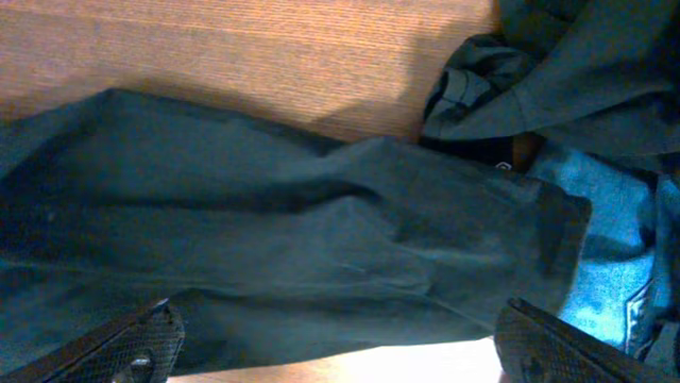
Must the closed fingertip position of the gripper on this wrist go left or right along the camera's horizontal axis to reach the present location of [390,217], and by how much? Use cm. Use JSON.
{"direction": "right", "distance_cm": 4.4}

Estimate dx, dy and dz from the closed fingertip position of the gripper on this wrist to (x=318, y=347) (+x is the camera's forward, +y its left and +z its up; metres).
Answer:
(0.241, 0.018, -0.118)

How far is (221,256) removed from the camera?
0.316 metres

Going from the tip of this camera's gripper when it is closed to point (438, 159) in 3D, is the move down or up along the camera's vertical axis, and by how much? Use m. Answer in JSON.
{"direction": "up", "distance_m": 0.059}

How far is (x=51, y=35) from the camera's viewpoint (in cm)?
32.3

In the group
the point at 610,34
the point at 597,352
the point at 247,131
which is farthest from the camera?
the point at 247,131

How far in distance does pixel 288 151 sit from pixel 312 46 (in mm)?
97

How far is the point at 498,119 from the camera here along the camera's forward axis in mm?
253

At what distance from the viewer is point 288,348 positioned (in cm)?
33.9

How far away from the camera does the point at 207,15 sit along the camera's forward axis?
309 mm

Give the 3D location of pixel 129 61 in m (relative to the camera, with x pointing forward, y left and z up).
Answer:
(0.320, 0.195, 0.121)

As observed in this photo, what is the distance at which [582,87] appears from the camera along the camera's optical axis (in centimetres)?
23.8

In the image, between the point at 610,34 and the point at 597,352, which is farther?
the point at 610,34

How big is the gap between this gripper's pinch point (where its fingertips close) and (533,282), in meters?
0.201

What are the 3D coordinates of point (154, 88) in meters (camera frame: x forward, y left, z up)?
(0.321, 0.171, 0.095)

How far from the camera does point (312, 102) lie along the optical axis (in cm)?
31.1

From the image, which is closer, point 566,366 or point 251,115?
point 566,366

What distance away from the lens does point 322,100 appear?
310 millimetres

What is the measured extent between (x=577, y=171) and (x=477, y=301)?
0.125 metres

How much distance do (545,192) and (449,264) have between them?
88 mm

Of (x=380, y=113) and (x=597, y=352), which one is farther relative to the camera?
(x=380, y=113)

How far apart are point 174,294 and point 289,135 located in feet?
0.632

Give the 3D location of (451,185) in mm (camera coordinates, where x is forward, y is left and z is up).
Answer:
(260, -86, 4)

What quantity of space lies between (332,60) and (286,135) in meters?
0.079

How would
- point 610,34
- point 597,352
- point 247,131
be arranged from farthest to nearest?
point 247,131 > point 610,34 > point 597,352

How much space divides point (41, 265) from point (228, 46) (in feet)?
0.900

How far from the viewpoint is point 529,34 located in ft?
0.866
